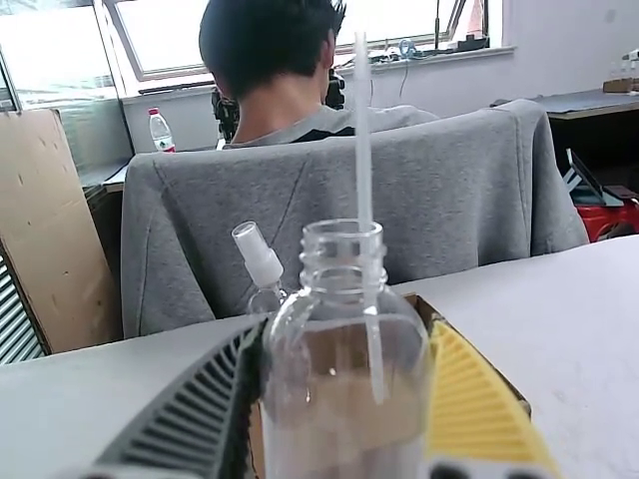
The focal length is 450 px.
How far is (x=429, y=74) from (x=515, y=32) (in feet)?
1.427

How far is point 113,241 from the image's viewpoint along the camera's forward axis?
1.144m

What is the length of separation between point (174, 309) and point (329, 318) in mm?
404

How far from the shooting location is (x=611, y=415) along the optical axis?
29.7cm

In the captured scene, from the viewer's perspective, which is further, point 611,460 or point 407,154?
point 407,154

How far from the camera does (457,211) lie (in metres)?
0.494

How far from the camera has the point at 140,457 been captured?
0.257ft

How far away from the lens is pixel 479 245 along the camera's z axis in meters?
0.523

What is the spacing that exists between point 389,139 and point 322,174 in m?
0.077

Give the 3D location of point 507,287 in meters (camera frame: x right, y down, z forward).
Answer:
(0.194, 0.049, 0.469)

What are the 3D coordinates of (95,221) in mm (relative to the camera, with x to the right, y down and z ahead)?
(-535, -46, 1073)

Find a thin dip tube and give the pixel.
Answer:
(361,131)

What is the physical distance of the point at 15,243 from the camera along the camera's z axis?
76.1 cm

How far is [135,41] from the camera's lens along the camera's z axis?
1.724 meters

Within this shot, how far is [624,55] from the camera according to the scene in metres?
2.133

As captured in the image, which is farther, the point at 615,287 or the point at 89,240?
the point at 89,240

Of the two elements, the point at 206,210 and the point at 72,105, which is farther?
the point at 72,105

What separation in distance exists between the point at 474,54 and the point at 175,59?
1.329 meters
